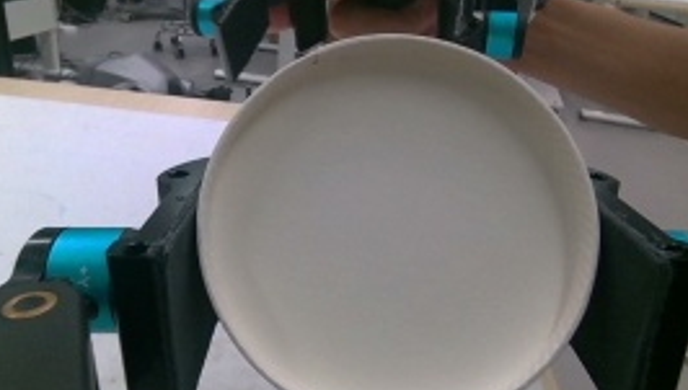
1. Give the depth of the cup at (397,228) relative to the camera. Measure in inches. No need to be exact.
3
